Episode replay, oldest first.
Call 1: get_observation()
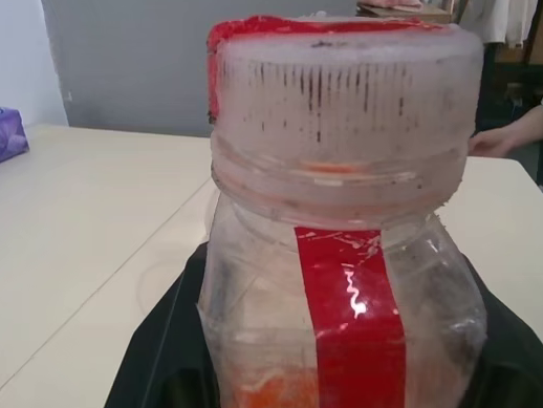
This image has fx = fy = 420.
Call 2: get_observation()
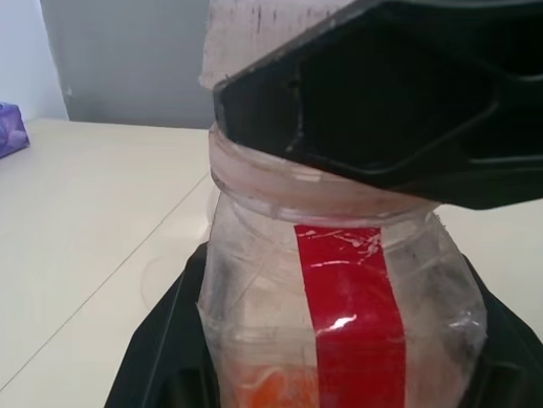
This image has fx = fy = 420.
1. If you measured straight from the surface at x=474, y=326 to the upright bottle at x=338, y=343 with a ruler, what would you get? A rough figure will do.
Roughly 21 mm.
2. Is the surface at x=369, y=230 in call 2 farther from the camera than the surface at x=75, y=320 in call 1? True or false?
False.
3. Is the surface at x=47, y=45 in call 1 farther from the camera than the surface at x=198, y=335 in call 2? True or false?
True.
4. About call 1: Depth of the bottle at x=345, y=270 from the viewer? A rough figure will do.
Roughly 59 mm.
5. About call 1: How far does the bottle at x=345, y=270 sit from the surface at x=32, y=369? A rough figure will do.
Roughly 270 mm.
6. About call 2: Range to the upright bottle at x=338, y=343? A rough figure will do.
Roughly 57 mm.
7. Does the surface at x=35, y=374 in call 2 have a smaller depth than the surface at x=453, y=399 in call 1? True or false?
False.
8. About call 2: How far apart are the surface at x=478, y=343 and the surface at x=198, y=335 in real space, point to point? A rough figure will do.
Roughly 41 mm.
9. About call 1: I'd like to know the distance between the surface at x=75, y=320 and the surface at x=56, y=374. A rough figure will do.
Roughly 48 mm.
